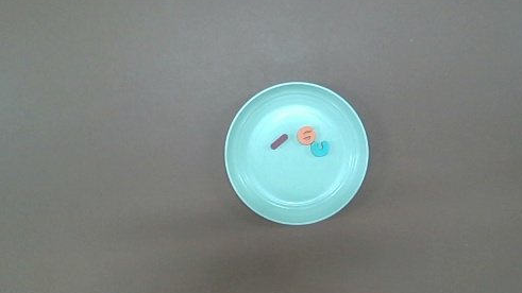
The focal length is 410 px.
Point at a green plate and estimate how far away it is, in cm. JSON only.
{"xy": [295, 187], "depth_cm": 58.8}
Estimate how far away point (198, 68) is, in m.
0.575
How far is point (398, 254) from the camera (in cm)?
60.9
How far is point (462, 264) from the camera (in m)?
0.613
